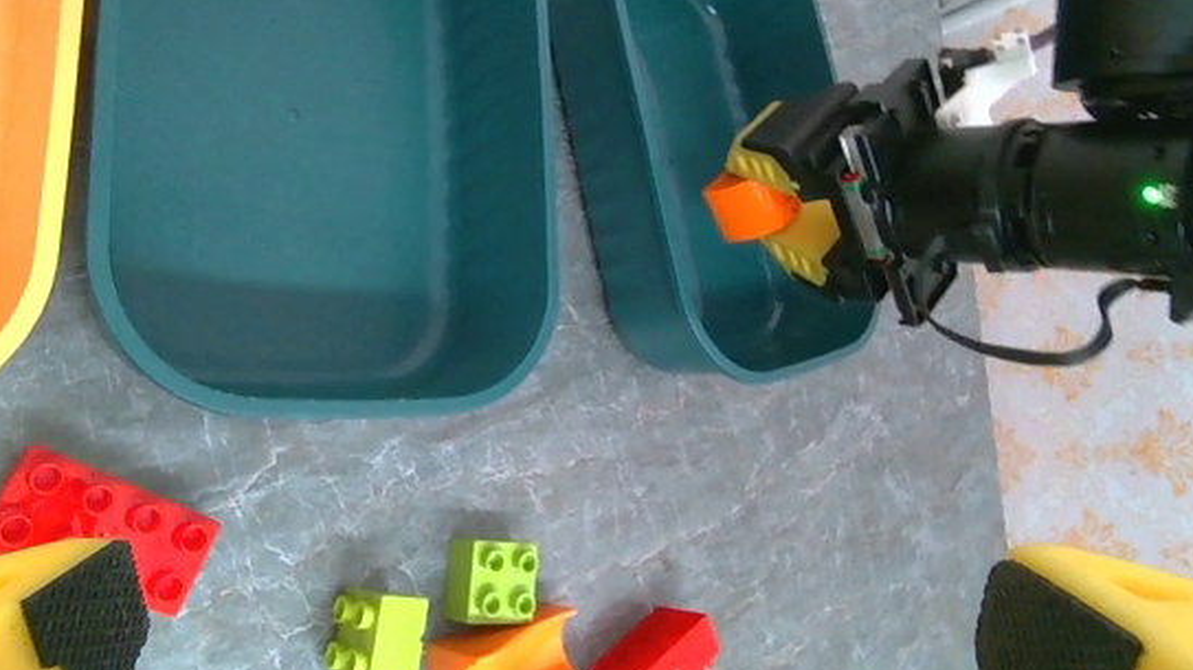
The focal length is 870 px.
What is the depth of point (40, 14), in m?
0.262
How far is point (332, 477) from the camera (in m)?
0.332
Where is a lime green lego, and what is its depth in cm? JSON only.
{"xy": [376, 646], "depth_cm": 29.7}
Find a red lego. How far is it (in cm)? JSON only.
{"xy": [56, 497], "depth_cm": 25.9}
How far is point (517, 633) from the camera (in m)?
0.340
